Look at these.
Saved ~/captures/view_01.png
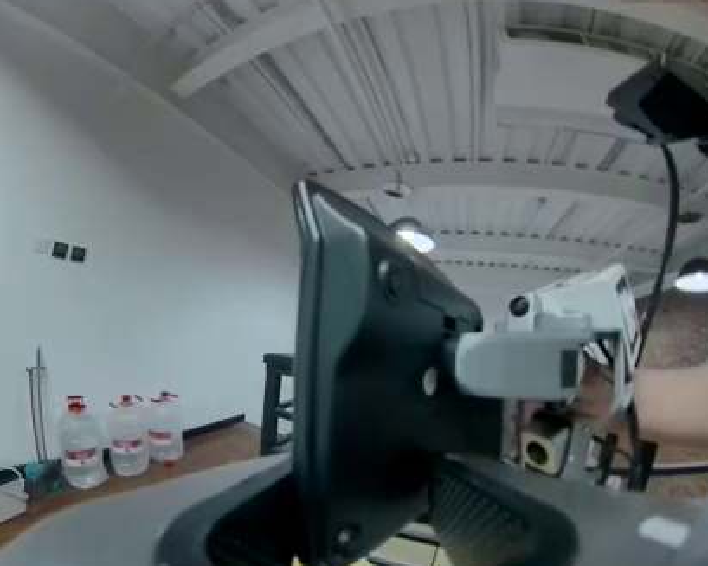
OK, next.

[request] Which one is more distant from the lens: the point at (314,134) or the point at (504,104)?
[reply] point at (314,134)
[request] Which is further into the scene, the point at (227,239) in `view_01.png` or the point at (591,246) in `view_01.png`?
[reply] point at (591,246) in `view_01.png`
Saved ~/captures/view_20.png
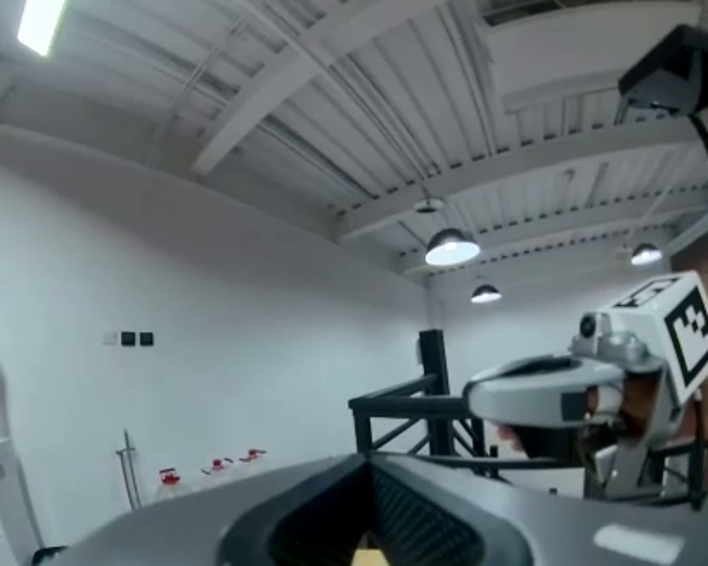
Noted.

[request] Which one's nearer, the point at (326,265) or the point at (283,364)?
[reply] point at (283,364)
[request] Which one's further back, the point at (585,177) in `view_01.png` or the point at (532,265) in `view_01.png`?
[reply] point at (532,265) in `view_01.png`
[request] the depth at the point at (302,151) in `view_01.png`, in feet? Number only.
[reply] 9.1
